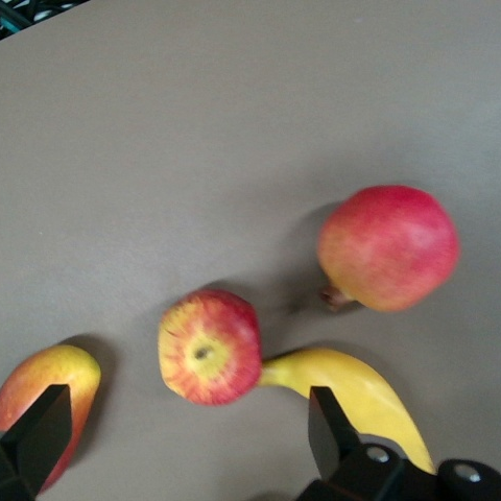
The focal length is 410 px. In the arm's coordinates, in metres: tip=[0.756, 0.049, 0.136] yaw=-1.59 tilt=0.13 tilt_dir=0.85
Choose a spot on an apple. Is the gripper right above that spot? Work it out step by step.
Apple: at (208, 331)
Going straight down, the gripper lands at: (210, 360)
Offset right in the image: about 0.000 m
Offset up in the image: about 0.017 m
Image right, in the arm's axes = (cos(yaw), sin(yaw)) = (cos(-1.59), sin(-1.59)) = (-0.019, -1.000)
Image up, in the arm's axes = (-sin(yaw), cos(yaw)) = (1.000, -0.019)
Move = offset right * image right + offset up * image up = 0.000 * (-0.019, -1.000) + 0.017 * (1.000, -0.019) = (0.017, 0.000) m
New position = tip + move = (0.756, 0.049) + (0.017, 0.000) = (0.773, 0.049) m
Length of the move = sqrt(0.017^2 + 0.000^2) = 0.017 m
Lined up (within 0.02 m)? 0.017 < 0.02, so yes
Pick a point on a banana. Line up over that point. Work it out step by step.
Banana: at (375, 411)
Going straight down, the gripper lands at: (210, 360)
Offset right in the image: about 0.102 m
Offset up in the image: about -0.041 m
Image right, in the arm's axes = (cos(yaw), sin(yaw)) = (cos(-1.59), sin(-1.59)) = (-0.019, -1.000)
Image up, in the arm's axes = (-sin(yaw), cos(yaw)) = (1.000, -0.019)
Move = offset right * image right + offset up * image up = 0.102 * (-0.019, -1.000) + (-0.041) * (1.000, -0.019) = (-0.043, -0.101) m
New position = tip + move = (0.756, 0.049) + (-0.043, -0.101) = (0.713, -0.052) m
Length of the move = sqrt((-0.043)^2 + (-0.101)^2) = 0.110 m
Lined up already (within 0.02 m)? 0.110 >= 0.02, so no
